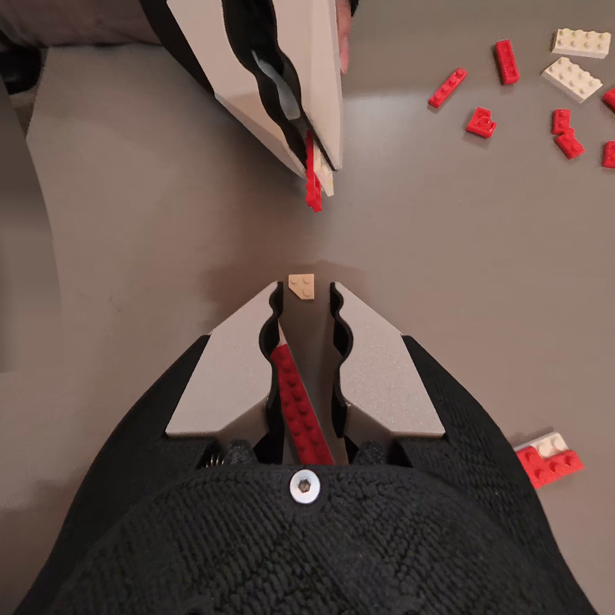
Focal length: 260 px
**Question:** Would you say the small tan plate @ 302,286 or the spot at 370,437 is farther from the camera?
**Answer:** the small tan plate @ 302,286

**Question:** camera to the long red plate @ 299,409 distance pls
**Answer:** 5.6 inches

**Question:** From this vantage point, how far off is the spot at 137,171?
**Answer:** 7.5 inches

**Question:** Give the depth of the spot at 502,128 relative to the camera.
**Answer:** 6.7 inches

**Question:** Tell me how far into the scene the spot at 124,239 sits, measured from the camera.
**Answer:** 7.1 inches

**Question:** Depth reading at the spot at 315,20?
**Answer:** 3.8 inches

